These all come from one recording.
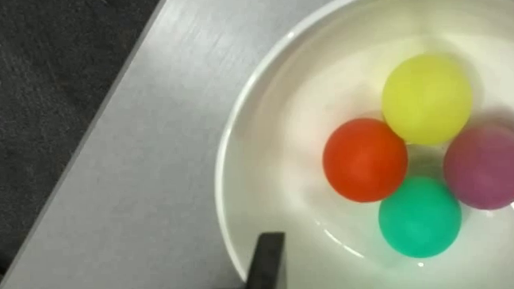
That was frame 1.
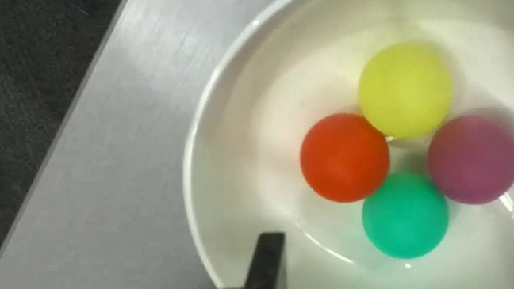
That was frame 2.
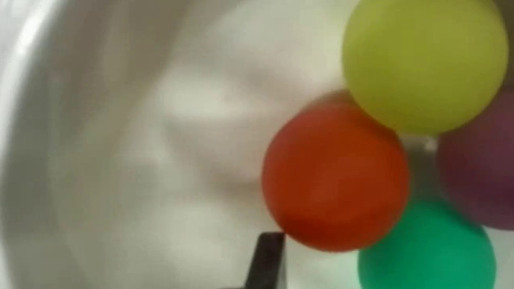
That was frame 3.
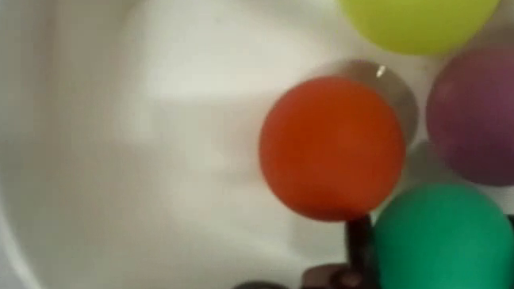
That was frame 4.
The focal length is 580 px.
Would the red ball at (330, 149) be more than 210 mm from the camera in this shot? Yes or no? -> No
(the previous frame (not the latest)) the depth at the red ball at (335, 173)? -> 140 mm
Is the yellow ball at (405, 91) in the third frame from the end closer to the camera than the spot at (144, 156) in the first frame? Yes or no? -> Yes
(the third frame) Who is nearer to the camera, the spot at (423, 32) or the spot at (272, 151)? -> The spot at (423, 32)
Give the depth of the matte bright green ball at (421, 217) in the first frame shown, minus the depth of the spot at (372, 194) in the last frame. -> 118 mm
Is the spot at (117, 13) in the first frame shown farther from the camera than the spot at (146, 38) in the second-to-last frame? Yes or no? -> Yes
